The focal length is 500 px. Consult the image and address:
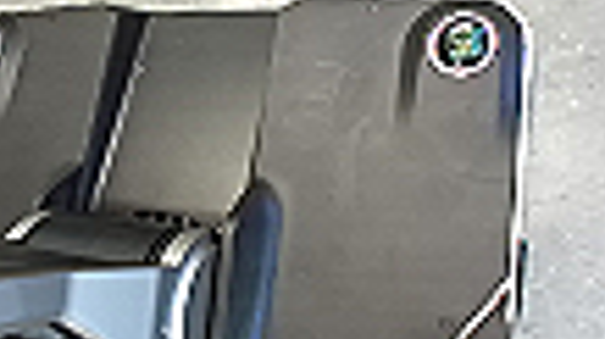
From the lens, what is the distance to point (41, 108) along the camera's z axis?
1.821 ft

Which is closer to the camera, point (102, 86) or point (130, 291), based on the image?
point (130, 291)

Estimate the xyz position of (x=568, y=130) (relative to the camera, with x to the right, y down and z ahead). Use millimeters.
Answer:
(341, -49, 651)

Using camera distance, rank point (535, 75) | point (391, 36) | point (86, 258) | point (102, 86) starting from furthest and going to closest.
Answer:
point (535, 75)
point (102, 86)
point (391, 36)
point (86, 258)

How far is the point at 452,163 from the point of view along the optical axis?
0.414 m

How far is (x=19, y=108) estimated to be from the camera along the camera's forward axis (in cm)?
56.4

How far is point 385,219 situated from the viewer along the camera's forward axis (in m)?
0.417

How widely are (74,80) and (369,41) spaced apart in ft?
1.063

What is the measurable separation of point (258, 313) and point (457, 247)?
170 mm

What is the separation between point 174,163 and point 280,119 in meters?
0.135

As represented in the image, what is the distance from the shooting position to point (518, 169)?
399 millimetres

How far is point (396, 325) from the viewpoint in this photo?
39.3 cm

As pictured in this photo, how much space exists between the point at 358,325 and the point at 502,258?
124mm

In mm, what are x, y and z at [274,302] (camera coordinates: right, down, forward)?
(-23, 112, 417)

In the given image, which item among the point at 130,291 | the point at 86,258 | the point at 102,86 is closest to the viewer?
the point at 130,291

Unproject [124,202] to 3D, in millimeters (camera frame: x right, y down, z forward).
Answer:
(-187, 35, 525)

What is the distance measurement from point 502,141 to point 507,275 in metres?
0.105

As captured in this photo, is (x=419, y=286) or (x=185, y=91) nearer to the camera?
(x=419, y=286)

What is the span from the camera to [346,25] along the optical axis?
0.466 m

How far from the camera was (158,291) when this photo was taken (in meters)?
0.352

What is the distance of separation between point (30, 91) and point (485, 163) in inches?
19.23

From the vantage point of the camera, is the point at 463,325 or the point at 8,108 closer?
the point at 463,325

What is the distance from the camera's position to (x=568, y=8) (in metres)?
0.668
